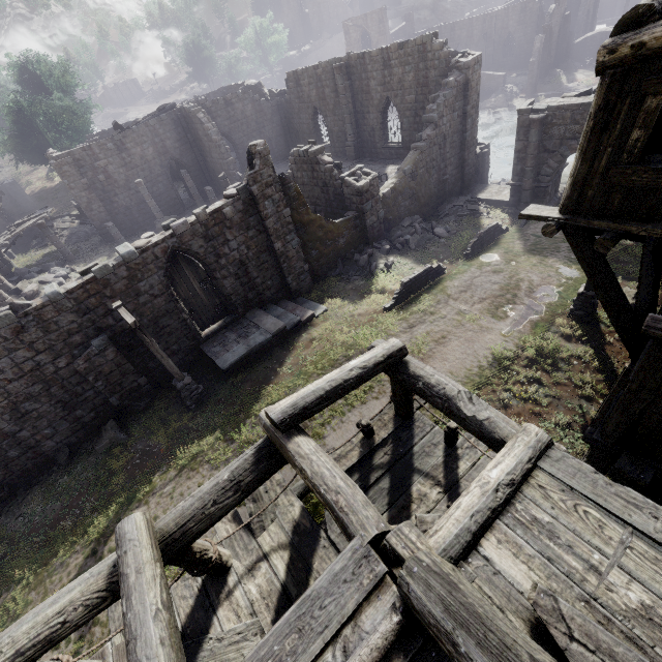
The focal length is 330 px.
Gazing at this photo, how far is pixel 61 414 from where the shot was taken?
38.9 feet

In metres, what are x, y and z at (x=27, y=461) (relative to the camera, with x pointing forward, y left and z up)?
(11.68, 10.71, -4.62)

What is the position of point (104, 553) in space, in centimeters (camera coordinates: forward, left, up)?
(920, 628, -619)

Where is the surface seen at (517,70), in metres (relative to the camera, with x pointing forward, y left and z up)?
(47.78, -26.95, 37.55)

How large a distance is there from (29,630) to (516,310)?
571 inches

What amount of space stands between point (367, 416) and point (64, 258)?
27.7 meters

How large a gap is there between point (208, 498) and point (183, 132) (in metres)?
32.0

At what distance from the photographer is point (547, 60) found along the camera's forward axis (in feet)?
135

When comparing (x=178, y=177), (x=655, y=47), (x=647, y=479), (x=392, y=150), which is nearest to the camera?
(x=655, y=47)

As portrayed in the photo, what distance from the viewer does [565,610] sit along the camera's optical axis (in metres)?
2.55

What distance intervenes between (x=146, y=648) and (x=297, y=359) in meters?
10.6

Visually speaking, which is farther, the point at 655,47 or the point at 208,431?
the point at 208,431

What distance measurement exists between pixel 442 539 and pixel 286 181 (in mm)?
14316

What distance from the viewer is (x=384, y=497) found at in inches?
251

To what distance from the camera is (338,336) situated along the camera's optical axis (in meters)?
13.8

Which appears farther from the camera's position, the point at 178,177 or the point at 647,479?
the point at 178,177

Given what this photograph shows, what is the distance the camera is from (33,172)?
155ft

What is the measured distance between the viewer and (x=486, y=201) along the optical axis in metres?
21.6

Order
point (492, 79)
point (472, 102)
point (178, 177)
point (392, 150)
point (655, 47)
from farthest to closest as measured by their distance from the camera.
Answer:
point (492, 79)
point (178, 177)
point (392, 150)
point (472, 102)
point (655, 47)

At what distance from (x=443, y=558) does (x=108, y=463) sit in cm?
1255

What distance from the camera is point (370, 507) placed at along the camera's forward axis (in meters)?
3.47

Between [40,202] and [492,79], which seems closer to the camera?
[40,202]

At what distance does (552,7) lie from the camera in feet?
125
